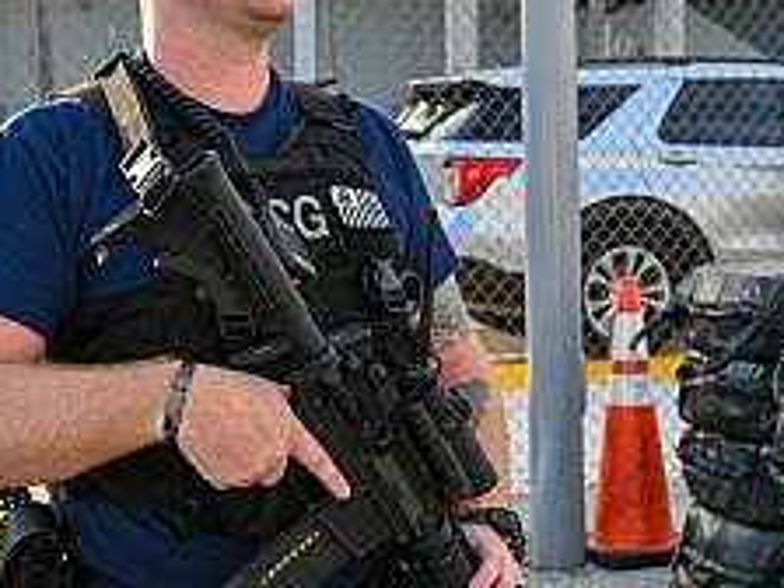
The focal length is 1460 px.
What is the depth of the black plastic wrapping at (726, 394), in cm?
434.4
